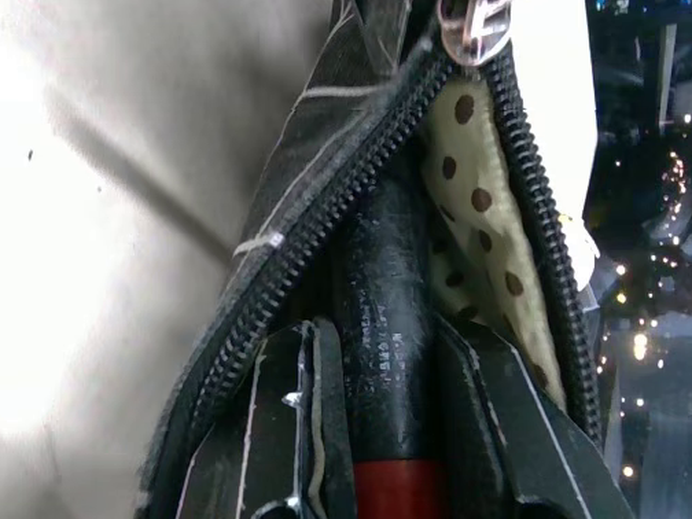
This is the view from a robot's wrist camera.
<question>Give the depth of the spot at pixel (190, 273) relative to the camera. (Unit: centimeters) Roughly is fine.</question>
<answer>Roughly 13 centimeters.</answer>
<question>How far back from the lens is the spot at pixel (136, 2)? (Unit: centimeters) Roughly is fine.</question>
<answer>Roughly 11 centimeters.</answer>
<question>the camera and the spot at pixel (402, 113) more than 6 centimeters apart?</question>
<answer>Yes.</answer>
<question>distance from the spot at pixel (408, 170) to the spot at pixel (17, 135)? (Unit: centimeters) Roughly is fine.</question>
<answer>Roughly 7 centimeters.</answer>
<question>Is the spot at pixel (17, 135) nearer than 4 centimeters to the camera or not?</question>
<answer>No.</answer>
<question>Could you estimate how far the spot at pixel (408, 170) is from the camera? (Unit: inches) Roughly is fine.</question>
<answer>Roughly 4 inches.</answer>
